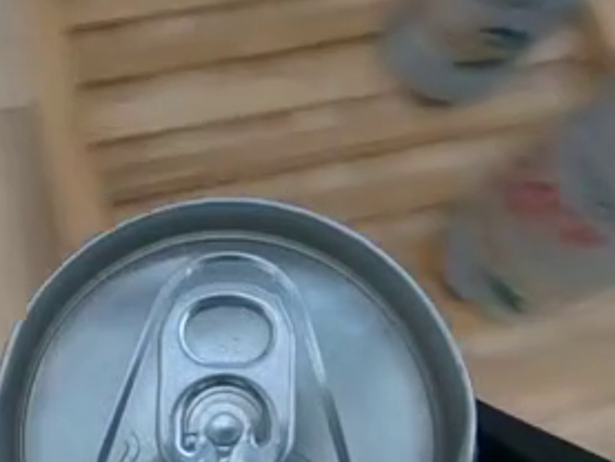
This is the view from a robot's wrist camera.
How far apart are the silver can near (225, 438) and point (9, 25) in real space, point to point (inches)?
10.9 inches
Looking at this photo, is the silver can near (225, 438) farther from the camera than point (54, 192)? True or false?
False
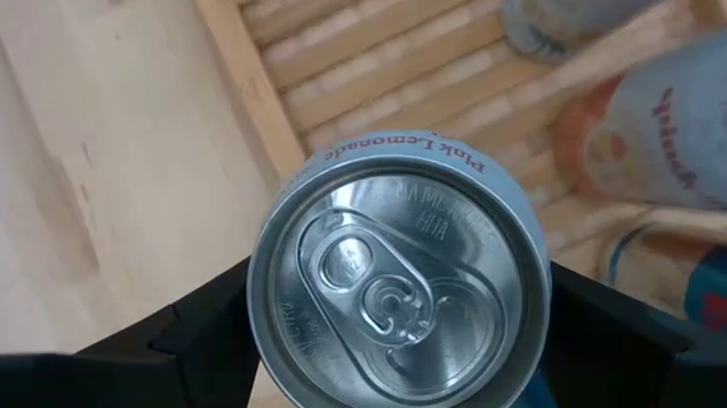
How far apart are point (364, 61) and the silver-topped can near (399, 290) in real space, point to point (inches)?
7.0 inches
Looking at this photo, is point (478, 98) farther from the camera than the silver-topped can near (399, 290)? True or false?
True
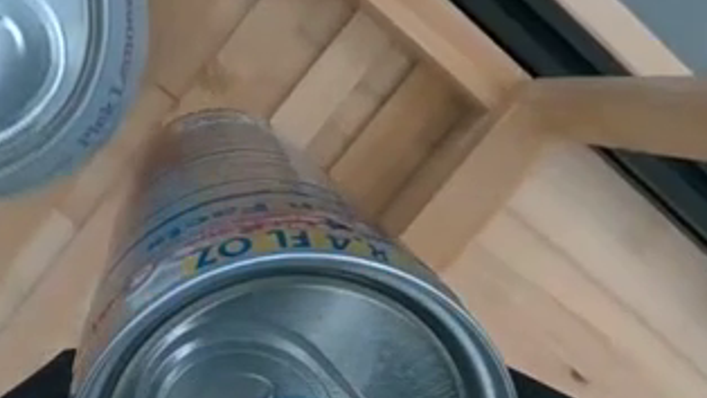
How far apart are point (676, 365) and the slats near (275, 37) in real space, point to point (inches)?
7.8 inches
